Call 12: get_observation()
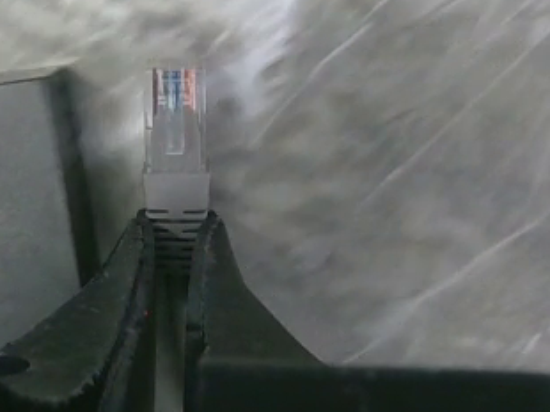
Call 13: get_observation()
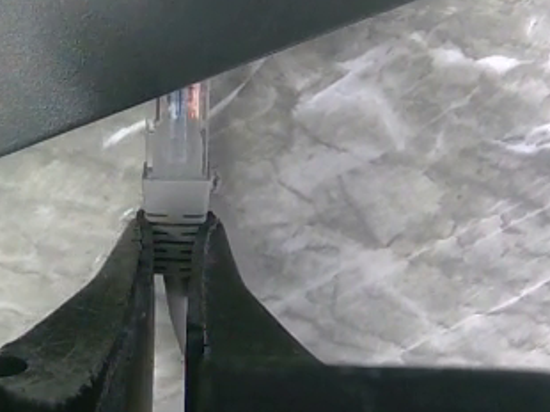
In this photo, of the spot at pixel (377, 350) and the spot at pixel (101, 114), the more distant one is the spot at pixel (377, 350).
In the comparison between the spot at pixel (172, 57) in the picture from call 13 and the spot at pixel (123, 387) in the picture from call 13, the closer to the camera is the spot at pixel (123, 387) in the picture from call 13.
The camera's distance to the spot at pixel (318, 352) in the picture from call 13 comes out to 17.4 cm.
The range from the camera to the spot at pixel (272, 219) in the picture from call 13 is 15.7 cm.
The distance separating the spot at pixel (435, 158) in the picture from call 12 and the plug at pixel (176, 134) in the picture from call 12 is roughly 5.7 cm.
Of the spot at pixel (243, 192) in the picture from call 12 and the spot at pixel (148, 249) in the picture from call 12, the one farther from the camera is the spot at pixel (243, 192) in the picture from call 12.
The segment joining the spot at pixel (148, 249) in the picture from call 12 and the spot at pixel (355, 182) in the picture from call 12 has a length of 5.2 cm.
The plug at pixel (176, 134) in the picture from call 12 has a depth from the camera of 13.3 cm.
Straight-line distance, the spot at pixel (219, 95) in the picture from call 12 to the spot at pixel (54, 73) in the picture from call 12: 3.4 cm.
